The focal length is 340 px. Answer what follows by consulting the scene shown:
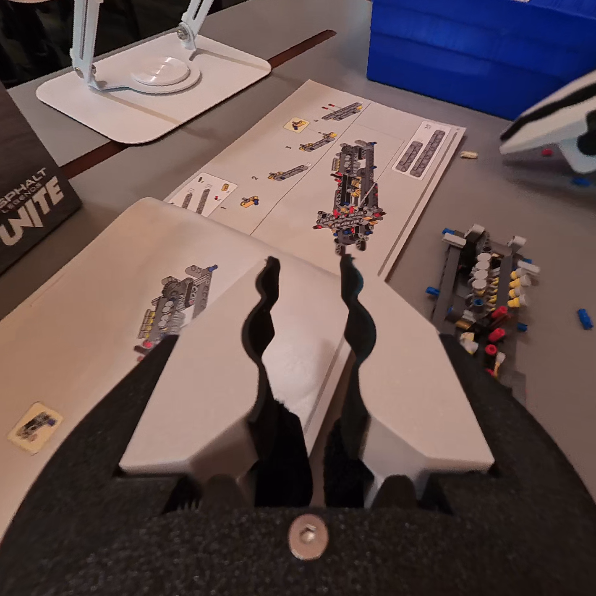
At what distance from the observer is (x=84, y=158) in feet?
1.05

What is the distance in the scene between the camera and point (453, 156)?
1.115 ft

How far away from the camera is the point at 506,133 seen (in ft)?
1.02

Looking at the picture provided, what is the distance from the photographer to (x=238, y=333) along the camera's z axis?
9.6 cm

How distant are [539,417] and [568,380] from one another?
3.7 cm

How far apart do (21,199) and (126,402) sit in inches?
9.36

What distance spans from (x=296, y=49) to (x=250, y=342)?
508 millimetres

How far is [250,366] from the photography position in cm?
8.5

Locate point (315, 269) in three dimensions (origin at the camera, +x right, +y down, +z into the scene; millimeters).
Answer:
(13, -19, 229)

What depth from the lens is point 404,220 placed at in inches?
11.06

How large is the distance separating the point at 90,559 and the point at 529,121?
1.296 ft

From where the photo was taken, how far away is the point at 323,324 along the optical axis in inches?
7.85

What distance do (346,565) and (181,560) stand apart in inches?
0.90

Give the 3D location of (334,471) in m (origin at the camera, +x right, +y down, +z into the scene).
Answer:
(0.020, 0.092, 0.178)

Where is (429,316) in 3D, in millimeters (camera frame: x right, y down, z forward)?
(94, 13, 233)

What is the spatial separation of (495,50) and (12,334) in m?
0.48

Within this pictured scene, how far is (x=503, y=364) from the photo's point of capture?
206mm

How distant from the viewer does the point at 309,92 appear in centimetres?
39.4
